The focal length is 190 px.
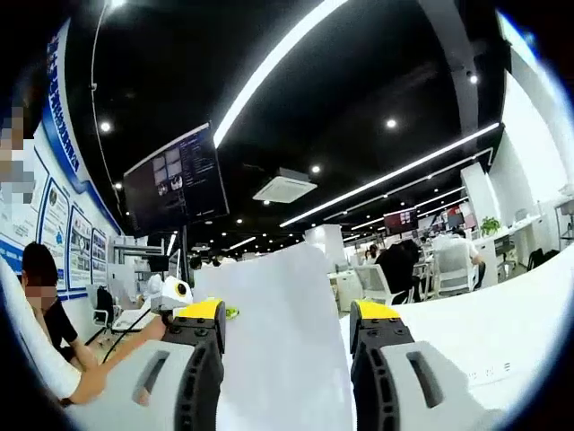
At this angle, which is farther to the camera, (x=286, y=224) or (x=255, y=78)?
(x=286, y=224)

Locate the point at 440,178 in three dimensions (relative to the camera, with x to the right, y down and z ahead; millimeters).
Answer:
(4852, -1266, 4413)

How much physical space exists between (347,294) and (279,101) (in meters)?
3.435

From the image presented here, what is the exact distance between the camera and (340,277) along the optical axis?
3446mm

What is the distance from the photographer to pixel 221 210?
64.8 centimetres

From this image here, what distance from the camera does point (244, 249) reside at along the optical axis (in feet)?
21.570

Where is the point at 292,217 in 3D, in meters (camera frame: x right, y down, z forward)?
(0.171, -0.016, 5.870)

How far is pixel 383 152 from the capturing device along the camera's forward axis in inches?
135.40

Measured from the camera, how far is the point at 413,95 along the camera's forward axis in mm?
1993

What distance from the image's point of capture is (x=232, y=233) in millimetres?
6074

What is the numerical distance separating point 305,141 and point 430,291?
370.3 centimetres

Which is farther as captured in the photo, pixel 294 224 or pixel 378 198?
pixel 294 224

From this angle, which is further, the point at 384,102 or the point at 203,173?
the point at 384,102

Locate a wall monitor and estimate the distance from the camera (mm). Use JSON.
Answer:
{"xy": [169, 180], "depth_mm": 658}

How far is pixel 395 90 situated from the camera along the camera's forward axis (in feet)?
6.461

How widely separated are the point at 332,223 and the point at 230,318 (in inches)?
259.40

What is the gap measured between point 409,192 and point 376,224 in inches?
68.39

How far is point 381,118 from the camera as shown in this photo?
2582mm
